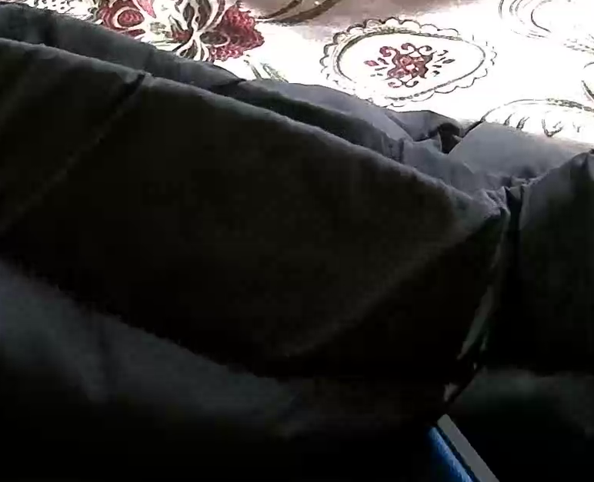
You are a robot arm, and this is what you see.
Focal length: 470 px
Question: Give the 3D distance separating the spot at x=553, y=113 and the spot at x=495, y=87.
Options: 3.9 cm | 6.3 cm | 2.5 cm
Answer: 2.5 cm

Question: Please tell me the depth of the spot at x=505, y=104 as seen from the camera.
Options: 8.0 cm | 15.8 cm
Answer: 15.8 cm

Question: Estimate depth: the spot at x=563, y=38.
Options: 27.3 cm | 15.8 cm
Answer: 15.8 cm

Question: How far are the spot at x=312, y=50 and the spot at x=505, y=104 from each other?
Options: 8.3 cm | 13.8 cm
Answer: 8.3 cm

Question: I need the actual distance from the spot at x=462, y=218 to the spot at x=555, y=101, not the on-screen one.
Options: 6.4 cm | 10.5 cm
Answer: 10.5 cm

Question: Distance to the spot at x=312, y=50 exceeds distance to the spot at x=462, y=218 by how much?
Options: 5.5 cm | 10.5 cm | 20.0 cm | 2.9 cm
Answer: 10.5 cm

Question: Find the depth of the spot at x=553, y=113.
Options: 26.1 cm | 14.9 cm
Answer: 14.9 cm

